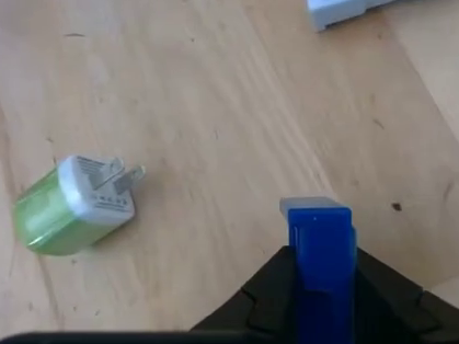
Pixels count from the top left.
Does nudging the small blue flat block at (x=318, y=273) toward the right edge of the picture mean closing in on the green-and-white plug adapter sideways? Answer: no
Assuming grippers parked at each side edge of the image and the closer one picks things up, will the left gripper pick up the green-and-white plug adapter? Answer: yes
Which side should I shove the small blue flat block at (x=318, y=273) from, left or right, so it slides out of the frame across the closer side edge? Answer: left
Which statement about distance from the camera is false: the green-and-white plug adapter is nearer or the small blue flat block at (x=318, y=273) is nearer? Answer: the green-and-white plug adapter is nearer
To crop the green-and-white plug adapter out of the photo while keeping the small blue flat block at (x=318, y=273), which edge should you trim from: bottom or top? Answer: top
